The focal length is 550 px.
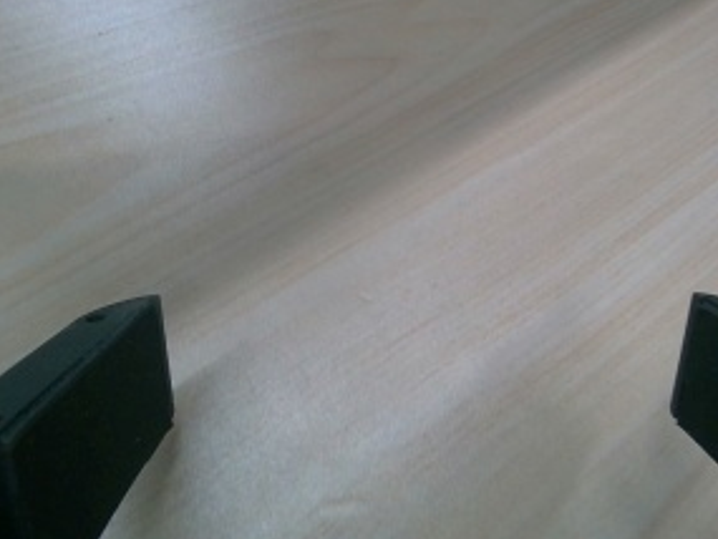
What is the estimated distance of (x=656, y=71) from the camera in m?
0.20

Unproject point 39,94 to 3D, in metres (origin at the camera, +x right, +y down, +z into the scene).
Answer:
(-0.097, -0.053, 0.168)

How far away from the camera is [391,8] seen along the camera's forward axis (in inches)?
8.16

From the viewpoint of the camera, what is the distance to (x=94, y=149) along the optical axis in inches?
6.27

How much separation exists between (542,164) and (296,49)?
9.2cm

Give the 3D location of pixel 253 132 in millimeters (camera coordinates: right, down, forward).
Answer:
(-32, -42, 169)

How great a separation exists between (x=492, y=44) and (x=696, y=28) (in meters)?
0.09

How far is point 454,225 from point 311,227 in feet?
0.14

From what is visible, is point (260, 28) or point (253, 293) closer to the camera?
point (253, 293)

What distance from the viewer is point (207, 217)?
151 mm

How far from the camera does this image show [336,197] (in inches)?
6.26

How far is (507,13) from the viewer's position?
213mm

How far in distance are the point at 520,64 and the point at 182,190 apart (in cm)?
12.7

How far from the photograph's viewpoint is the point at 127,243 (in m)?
0.14

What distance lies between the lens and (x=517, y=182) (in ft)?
0.55

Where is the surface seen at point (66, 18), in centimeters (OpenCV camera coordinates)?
(-9.8, -8.5, 18.6)

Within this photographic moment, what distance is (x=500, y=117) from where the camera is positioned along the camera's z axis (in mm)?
183

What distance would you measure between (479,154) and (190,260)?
9.4cm

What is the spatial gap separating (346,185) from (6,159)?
3.76 inches
